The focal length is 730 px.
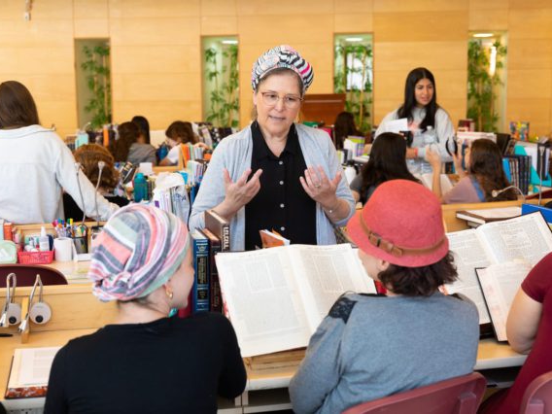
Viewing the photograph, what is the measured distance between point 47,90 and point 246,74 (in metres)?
3.44

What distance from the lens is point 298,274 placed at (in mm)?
2332

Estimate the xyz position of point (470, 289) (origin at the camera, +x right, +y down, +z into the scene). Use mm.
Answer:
(690, 291, 2599)

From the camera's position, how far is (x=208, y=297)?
2.40 meters

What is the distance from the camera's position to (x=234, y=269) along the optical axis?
7.60ft

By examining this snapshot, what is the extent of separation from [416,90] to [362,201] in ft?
4.27

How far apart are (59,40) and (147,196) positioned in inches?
325

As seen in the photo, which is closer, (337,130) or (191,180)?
(191,180)

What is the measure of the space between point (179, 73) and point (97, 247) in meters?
11.3

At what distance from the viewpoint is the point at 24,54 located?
12598 millimetres

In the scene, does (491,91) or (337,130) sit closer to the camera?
(337,130)

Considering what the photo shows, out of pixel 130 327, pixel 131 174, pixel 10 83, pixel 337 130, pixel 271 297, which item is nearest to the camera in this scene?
pixel 130 327

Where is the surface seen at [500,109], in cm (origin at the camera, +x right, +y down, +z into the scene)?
(393, -171, 1284)

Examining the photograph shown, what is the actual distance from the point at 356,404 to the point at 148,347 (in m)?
0.56

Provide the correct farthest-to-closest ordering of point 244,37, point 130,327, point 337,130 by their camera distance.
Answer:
point 244,37
point 337,130
point 130,327

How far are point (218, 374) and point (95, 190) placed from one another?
2.41 m

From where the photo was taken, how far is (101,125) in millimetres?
12672

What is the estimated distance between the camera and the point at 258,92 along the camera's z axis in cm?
279

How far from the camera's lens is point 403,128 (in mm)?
5589

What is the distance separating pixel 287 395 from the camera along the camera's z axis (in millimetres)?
2225

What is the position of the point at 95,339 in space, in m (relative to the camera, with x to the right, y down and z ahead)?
(-0.40, 0.29, 1.61)

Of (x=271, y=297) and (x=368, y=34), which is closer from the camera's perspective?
(x=271, y=297)

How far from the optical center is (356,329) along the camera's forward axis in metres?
1.78
